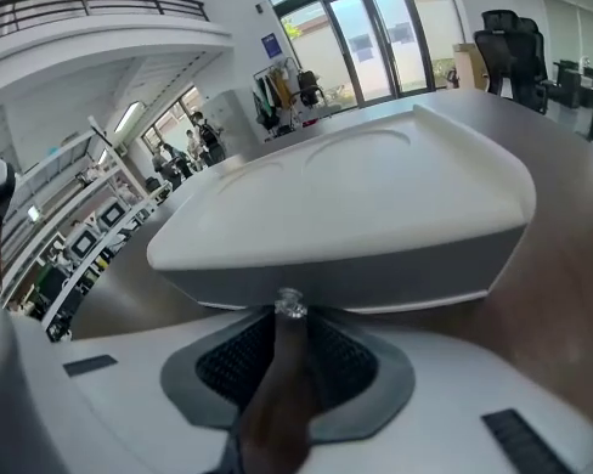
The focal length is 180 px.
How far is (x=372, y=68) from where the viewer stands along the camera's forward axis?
8.857ft

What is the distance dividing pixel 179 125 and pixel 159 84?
1473mm

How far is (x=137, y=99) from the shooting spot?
258.3cm

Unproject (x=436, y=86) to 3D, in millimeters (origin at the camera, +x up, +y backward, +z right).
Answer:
(3065, -2563, 3066)

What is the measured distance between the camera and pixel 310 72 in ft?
8.128

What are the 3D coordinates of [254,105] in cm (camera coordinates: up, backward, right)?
(297.0, -343.8, -94.5)

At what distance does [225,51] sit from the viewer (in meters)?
2.530

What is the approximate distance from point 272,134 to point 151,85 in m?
3.056

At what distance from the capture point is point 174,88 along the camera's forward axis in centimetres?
315.4

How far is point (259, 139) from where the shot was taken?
4055 mm

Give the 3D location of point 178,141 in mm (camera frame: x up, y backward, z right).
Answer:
(2837, -4490, -3639)

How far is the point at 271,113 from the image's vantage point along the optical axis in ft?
10.533

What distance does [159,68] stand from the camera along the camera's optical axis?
209.9 centimetres

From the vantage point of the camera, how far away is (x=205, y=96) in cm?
336.6

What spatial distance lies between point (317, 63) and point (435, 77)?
2.555m

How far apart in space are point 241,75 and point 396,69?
10.998 ft
